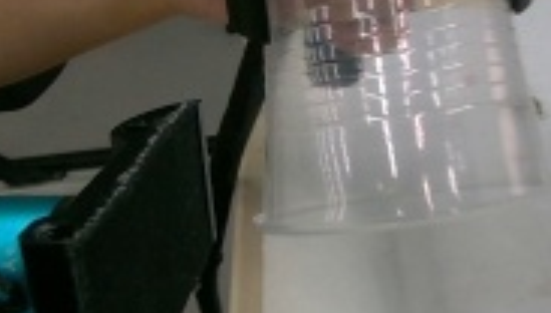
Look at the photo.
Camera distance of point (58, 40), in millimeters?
378mm
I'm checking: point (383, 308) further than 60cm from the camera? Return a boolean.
false
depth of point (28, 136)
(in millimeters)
1686mm
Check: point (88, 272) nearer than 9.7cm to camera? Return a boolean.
true
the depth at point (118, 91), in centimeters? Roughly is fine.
179cm
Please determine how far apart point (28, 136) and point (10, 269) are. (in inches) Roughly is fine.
67in
